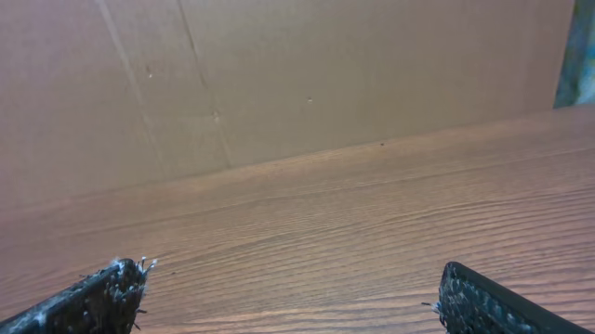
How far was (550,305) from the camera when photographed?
25.4 cm

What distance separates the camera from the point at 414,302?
0.28 m

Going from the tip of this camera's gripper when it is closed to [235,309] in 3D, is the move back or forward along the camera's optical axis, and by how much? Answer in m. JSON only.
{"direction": "forward", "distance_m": 0.222}

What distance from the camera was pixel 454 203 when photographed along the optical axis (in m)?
0.40

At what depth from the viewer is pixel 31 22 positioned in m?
0.54

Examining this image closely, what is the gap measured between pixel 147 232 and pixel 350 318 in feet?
1.18

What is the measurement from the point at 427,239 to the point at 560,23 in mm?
498

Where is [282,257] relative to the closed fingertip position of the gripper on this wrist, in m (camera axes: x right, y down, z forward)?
(-0.015, 0.079, 0.279)

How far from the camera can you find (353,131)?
0.62m

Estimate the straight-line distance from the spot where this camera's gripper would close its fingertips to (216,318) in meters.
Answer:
0.26

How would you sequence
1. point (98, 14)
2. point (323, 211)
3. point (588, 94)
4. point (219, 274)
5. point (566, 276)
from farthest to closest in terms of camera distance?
point (588, 94), point (98, 14), point (323, 211), point (219, 274), point (566, 276)

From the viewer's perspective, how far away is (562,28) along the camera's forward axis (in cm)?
53.4

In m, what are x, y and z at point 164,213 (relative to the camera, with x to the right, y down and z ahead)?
(-0.231, 0.086, 0.532)

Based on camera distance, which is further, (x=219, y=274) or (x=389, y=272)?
(x=219, y=274)

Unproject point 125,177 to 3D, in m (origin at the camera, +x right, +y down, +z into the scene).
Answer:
(-0.379, 0.028, 0.670)

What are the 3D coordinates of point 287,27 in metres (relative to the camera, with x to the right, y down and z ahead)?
(-0.013, -0.249, 0.541)

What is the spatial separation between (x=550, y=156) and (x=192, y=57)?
2.030ft

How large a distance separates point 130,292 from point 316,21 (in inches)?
21.48

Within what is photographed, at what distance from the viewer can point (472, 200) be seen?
1.297ft

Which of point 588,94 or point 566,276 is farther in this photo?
point 588,94

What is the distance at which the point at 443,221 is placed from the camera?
37.2cm

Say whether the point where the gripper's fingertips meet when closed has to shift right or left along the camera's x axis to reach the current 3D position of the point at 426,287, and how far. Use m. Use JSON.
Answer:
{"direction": "right", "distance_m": 0.130}

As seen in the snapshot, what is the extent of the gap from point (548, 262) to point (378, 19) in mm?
441

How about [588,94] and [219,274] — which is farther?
[588,94]

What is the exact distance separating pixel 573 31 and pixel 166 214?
2.601ft

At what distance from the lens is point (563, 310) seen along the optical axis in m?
0.25

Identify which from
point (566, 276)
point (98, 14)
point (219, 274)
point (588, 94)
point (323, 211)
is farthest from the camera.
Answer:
point (588, 94)
